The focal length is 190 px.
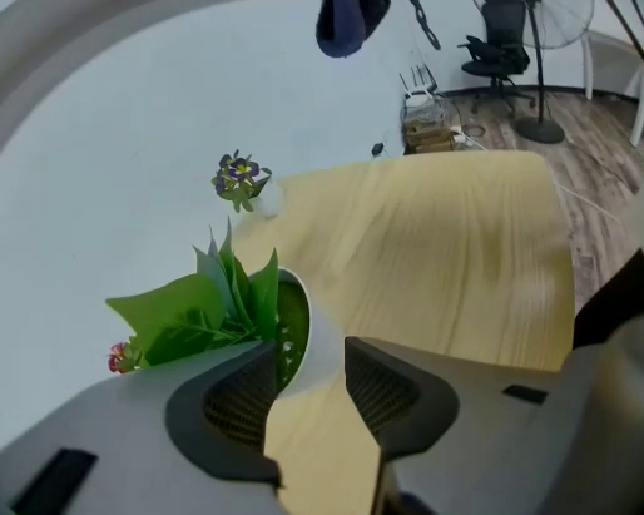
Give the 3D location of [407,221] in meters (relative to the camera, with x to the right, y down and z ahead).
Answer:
(0.110, -0.046, 0.229)

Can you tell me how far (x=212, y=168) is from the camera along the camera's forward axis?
40.2 centimetres

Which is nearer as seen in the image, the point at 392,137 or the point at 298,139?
the point at 298,139

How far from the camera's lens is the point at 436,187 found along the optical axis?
22.8 centimetres

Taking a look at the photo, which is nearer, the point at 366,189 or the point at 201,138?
the point at 366,189

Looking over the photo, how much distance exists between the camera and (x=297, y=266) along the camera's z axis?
0.292 meters

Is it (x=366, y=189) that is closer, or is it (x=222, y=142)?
(x=366, y=189)

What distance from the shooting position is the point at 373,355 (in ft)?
0.246

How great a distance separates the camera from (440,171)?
23.7 centimetres

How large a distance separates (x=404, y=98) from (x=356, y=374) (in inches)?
74.18

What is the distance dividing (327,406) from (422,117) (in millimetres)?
1543

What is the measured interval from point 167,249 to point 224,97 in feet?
1.406

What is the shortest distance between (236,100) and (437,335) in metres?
0.656

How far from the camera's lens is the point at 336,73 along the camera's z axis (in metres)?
0.644

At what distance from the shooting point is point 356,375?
8.7 centimetres

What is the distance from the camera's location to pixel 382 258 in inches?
8.75

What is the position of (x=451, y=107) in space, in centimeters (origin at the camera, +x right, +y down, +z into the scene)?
(99.1, -110.7, 101.9)

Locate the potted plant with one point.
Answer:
(223,305)
